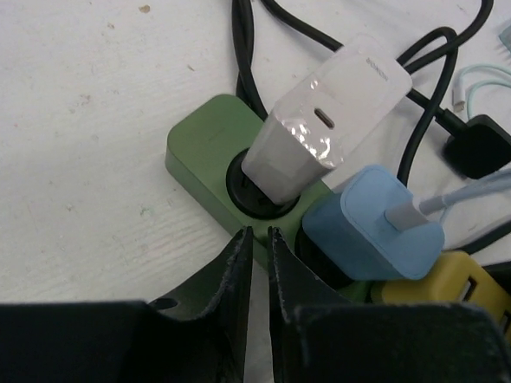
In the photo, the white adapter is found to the right of the gripper.
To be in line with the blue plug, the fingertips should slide 4.2 centimetres right.
